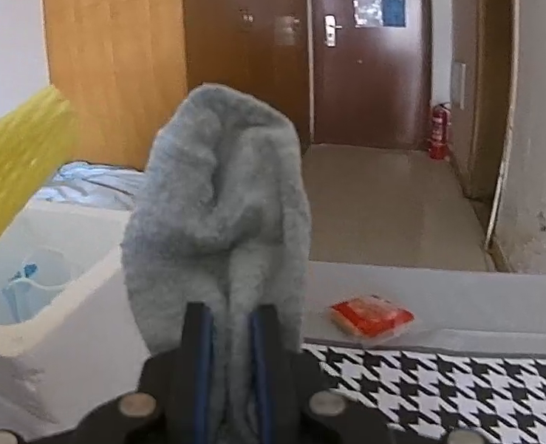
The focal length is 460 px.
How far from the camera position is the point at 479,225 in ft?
7.915

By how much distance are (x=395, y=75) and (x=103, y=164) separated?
109.30 inches

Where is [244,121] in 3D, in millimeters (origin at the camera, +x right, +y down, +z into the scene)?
(-9, -34, 150)

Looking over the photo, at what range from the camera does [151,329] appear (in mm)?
127

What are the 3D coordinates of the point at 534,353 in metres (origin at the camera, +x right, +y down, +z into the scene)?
(0.271, 0.136, 0.396)

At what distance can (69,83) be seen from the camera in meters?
1.514

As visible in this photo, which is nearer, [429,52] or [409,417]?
[409,417]

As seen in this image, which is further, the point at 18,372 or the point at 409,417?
the point at 409,417

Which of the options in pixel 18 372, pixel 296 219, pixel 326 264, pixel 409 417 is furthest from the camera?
pixel 326 264

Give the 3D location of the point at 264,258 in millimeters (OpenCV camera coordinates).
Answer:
(-3, 11, 135)

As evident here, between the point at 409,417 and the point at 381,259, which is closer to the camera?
the point at 409,417

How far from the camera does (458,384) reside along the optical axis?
14.69 inches

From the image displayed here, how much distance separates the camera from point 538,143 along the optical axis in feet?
4.893

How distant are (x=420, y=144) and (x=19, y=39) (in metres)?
3.275

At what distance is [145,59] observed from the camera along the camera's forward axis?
1.412 metres

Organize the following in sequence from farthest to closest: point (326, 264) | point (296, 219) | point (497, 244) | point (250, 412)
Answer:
point (497, 244) > point (326, 264) > point (296, 219) > point (250, 412)

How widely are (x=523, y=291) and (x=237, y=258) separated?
0.494 meters

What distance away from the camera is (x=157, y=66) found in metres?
1.415

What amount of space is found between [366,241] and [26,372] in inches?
85.39

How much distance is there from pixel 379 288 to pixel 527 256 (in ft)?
4.474

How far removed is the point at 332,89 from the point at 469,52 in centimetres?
135.1

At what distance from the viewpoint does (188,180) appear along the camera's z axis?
0.142 meters

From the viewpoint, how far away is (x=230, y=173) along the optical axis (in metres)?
0.145
